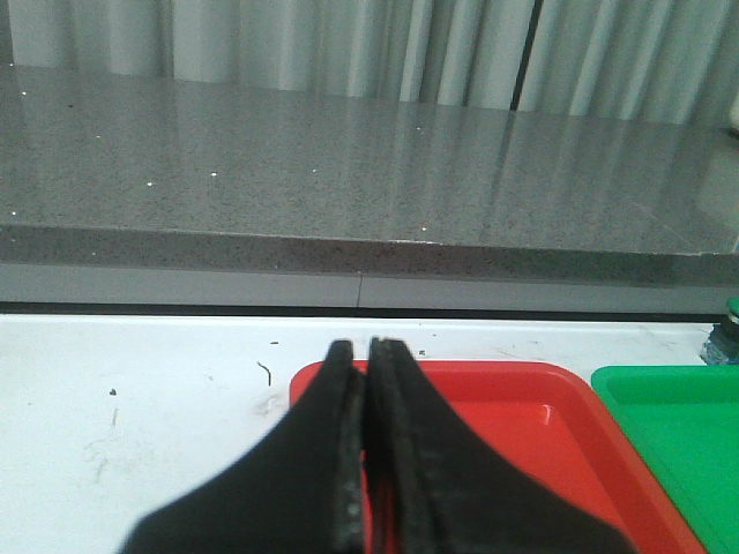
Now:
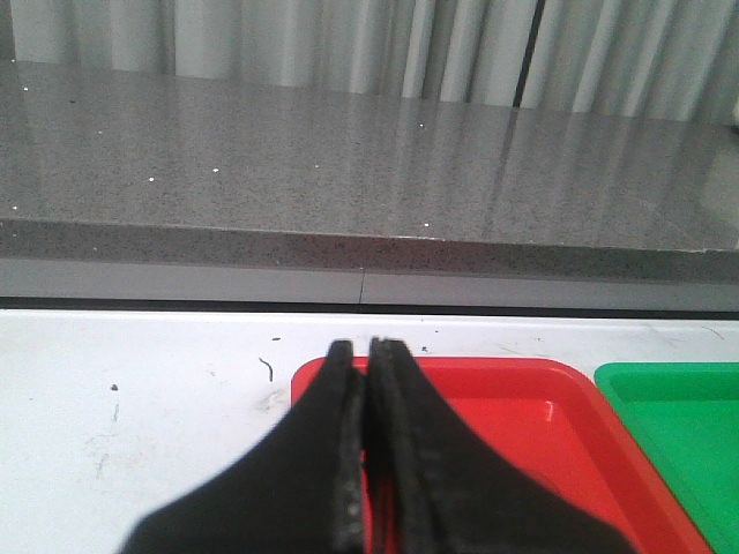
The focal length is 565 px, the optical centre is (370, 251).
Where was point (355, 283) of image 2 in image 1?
[352, 287]
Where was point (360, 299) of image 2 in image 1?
[358, 303]
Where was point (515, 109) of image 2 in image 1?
[512, 112]
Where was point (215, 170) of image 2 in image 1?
[213, 174]
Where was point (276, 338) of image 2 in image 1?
[274, 342]
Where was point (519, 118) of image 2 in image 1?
[516, 121]
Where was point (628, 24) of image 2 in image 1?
[625, 28]
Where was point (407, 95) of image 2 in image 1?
[404, 98]
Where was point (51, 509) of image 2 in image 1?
[50, 514]
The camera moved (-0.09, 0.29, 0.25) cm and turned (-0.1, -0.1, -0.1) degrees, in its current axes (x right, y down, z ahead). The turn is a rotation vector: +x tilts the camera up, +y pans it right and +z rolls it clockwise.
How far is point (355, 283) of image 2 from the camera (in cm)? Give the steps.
Same point in image 1: (352, 287)
Lens distortion: small
Corrected for the turn = (352, 287) rotated by (0.1, 0.1, 0.1) degrees = (353, 286)
Shift in y = 286 - 283 = 3 px, too small to triangulate
Depth by eye ≈ 59.6 cm
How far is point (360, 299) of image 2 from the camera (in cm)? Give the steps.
Same point in image 1: (358, 303)
Lens distortion: small
Corrected for the turn = (358, 303) rotated by (0.1, 0.1, 0.1) degrees = (359, 302)
Shift in y = 302 - 299 = 3 px, too small to triangulate
Depth by eye ≈ 61.0 cm
